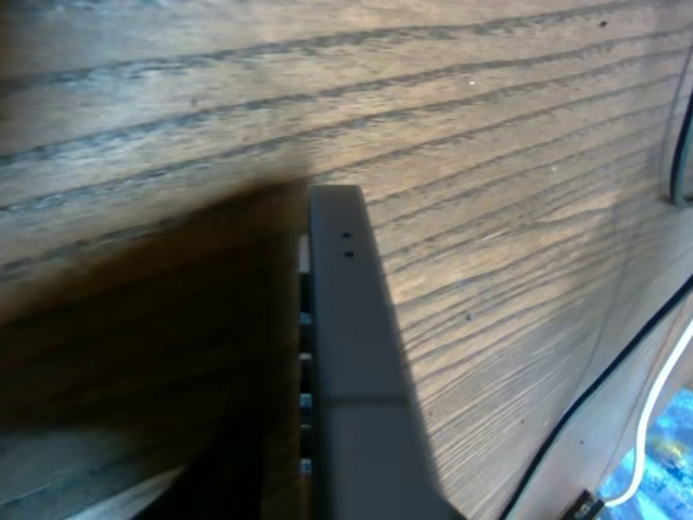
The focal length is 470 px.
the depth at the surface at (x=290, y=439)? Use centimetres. Roughly 10.9 centimetres.
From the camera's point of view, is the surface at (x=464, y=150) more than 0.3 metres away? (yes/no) No.
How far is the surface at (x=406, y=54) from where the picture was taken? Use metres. Around 0.086 metres.
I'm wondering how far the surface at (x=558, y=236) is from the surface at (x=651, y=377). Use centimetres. My estimate is 39.1 centimetres.
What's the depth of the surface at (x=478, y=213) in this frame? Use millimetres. Looks like 126 millimetres.
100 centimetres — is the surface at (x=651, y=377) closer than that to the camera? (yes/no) Yes.
